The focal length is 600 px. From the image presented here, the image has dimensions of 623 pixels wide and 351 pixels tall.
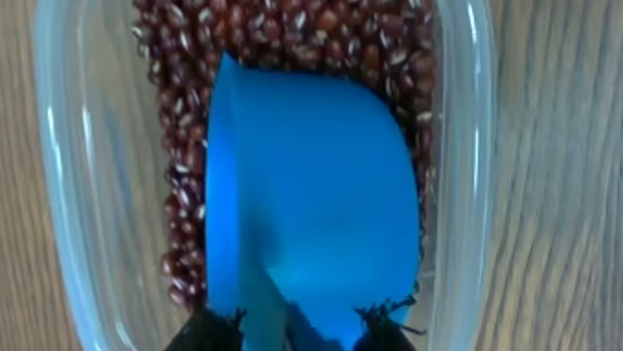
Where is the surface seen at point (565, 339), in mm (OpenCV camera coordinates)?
(98, 63, 236)

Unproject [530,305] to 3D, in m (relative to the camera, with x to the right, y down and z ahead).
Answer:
(0.084, 0.050, 0.234)

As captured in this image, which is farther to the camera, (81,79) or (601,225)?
(601,225)

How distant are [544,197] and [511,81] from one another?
4.5cm

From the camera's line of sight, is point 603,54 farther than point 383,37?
Yes

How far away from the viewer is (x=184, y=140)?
8.09 inches

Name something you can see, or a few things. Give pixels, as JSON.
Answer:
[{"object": "clear tub", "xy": [72, 164]}, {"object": "blue scoop", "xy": [311, 201]}]

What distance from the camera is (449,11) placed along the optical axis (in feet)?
0.449

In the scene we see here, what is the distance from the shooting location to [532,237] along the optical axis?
0.734 feet

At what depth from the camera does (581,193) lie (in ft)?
0.705

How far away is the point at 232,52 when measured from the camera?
0.594 ft

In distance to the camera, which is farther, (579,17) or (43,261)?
(43,261)

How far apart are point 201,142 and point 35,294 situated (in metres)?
0.131

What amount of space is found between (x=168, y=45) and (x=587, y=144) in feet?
0.480

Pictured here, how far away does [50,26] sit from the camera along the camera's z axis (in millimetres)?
148

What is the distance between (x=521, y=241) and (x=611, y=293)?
0.127ft

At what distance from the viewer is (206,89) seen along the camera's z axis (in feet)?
0.626

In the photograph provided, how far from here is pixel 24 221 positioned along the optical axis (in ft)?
0.859
